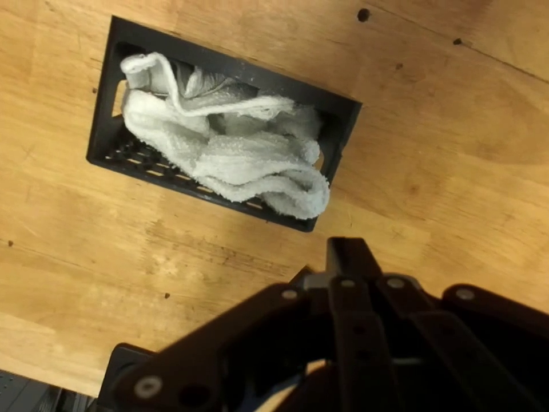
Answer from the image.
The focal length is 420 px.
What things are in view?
Black basket, whitish cloth, wooden surface, dark gripper.
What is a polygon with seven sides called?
A seven-sided polygon is called a heptagon.
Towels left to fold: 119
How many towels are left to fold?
119 towels.
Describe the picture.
A black basket holding crumpled whitish cloth sits on a wooden surface, with a dark gripper in the foreground.
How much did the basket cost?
Can't tell from the photo.
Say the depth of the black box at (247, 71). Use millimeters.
208 millimeters
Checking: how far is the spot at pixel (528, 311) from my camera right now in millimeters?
113 millimeters
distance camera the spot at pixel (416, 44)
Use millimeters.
331 millimeters
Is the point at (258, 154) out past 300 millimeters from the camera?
Nope
